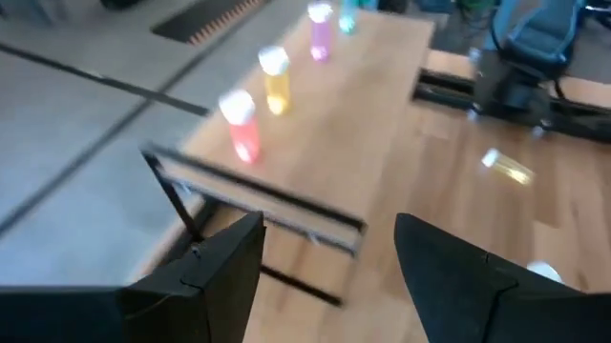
(1) Along the gripper's pointing direction, how far is the fingertip plane from the yellow bottle at [279, 81]?
Solution: 9.0 inches
(2) Along the approach direction, how far must the gripper still advance to reach the pale pink bottle at [236, 104]?
Solution: 6.5 inches
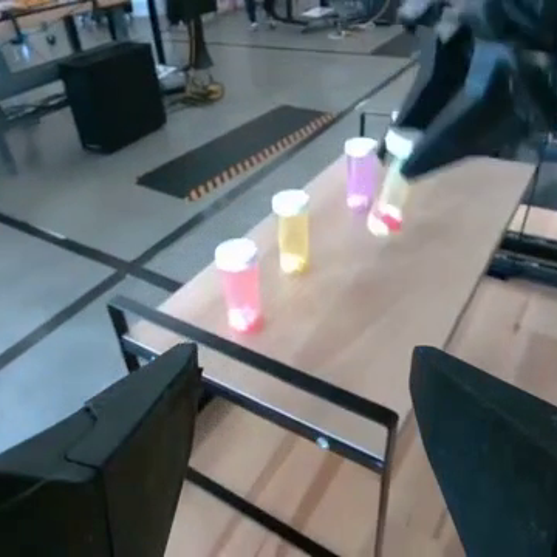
(3) Along the gripper's pointing direction, how far is the fingertip plane from the pale pink bottle at [237, 263]?
Solution: 8.0 inches
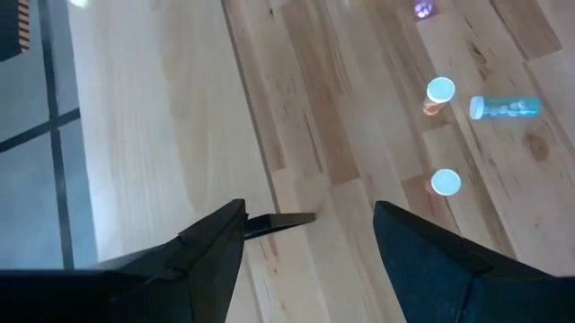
(4) Along the gripper's pointing direction, how far is the fingertip plane from the white cap at [442, 85]?
Solution: 8.6 inches
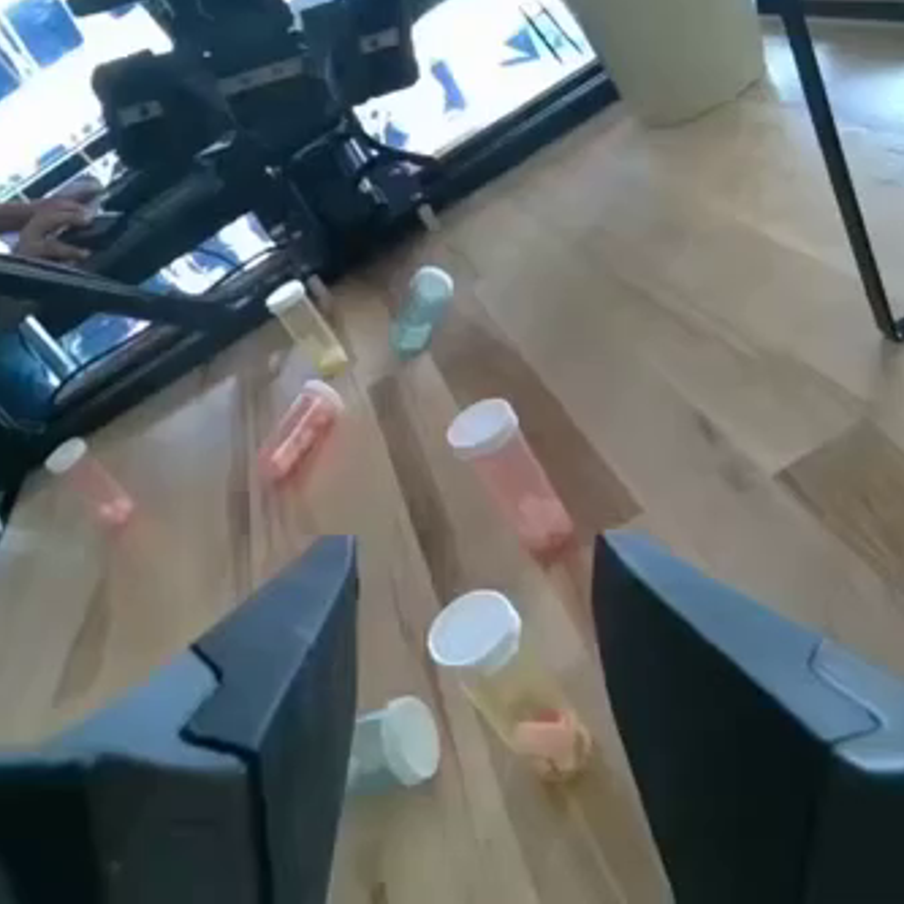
(5) Along the gripper's pointing direction, how far is the fingertip plane from the pink bottle at [487, 441]?
Solution: 8.0 inches
